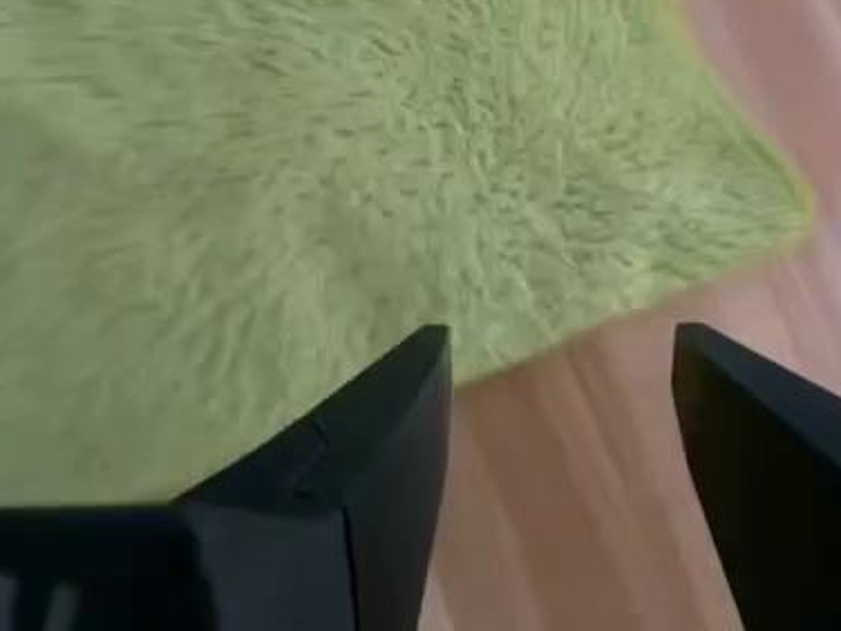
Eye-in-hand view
Please tell me the depth of the towel at [759, 195] as seen from the camera. Answer in cm. Answer in a sentence. -> I'd say 19.5 centimetres.
For the towel at [759, 195], what's the left/right correction for the gripper, in cm? Tell me briefly. -> Approximately 6.0 centimetres to the right.
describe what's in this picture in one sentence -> A fuzzy light green cloth with a yellow-green edge lies on a pinkish-brown striped surface, with two dark gripper fingers in the foreground.
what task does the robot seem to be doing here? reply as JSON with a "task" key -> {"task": "reaching toward the edge of a fuzzy green cloth, possibly to grasp it"}
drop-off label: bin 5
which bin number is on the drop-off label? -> The drop-off label says bin 5.
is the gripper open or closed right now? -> It's open
